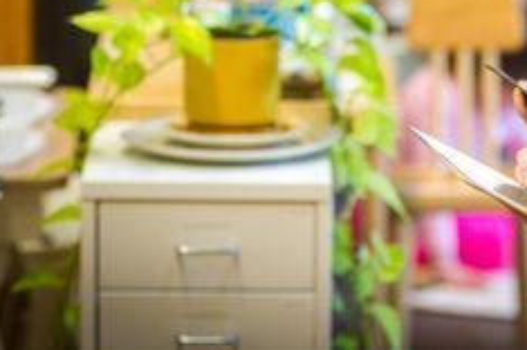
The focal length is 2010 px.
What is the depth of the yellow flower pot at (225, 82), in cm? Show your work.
Opposite edges: (183, 82), (280, 83)
Physical span ≈ 14.7 cm
Apparent span = √((280 - 183)² + (83 - 82)²) = 97 px
Depth = focal length · physical span / apparent span = 2010 · 14.7 / 97 = 304.6 cm
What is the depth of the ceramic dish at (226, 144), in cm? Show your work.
Opposite edges: (121, 139), (331, 145)
Physical span ≈ 31.5 cm
Apparent span = √((331 - 121)² + (145 - 139)²) = 210 px
Depth = focal length · physical span / apparent span = 2010 · 31.5 / 210 = 301.5 cm
